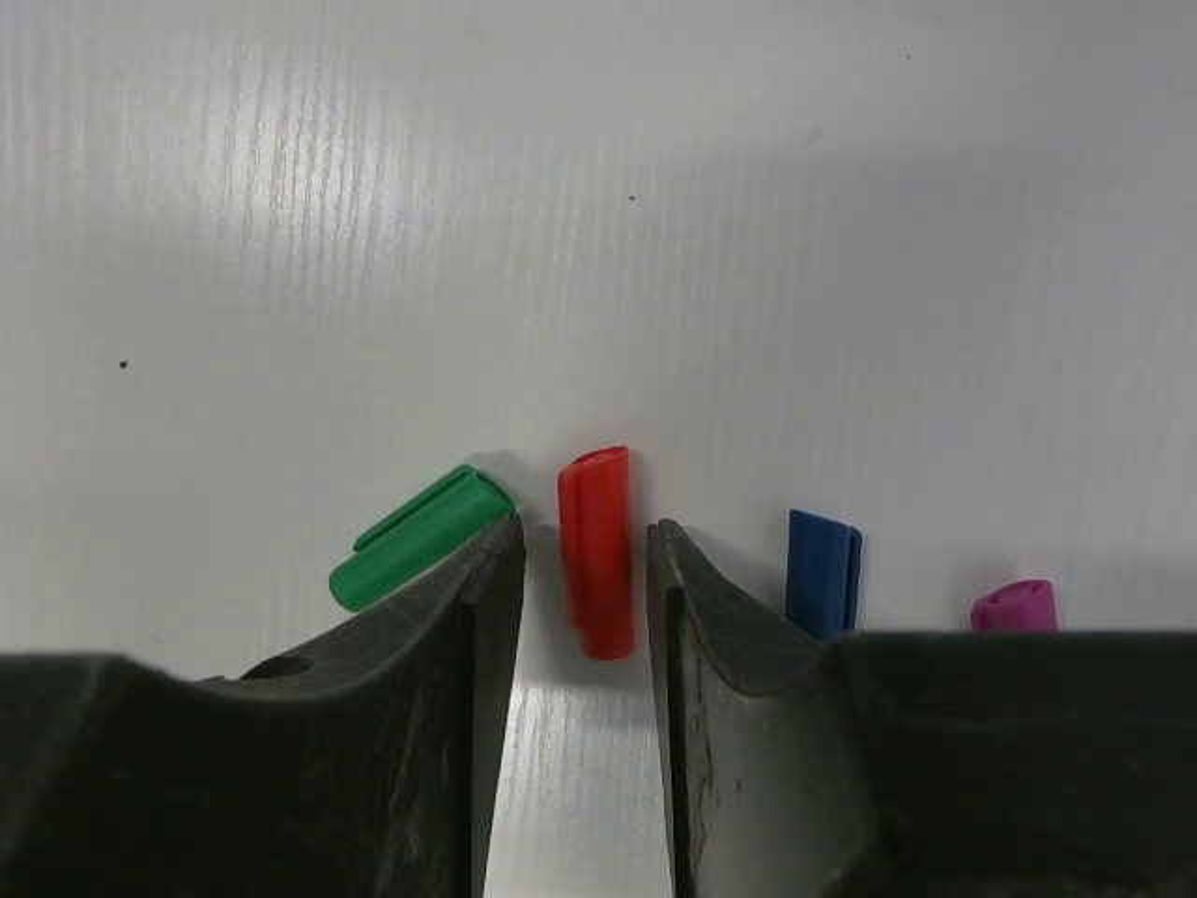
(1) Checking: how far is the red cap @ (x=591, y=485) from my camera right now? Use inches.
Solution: around 6 inches
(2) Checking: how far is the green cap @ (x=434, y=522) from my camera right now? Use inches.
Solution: around 6 inches
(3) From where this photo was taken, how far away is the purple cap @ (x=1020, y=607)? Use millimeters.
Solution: around 134 millimeters
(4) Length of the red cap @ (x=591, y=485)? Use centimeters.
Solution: around 4 centimeters
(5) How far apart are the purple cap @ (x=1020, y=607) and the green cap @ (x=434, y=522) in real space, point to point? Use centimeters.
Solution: around 11 centimeters
